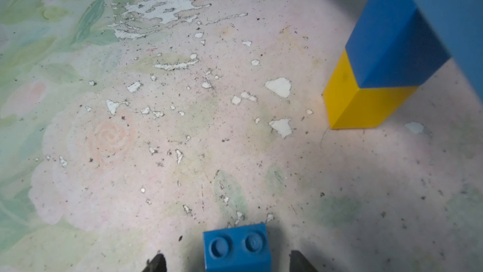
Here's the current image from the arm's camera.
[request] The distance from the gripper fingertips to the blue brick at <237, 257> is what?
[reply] It measures 0.4 inches.
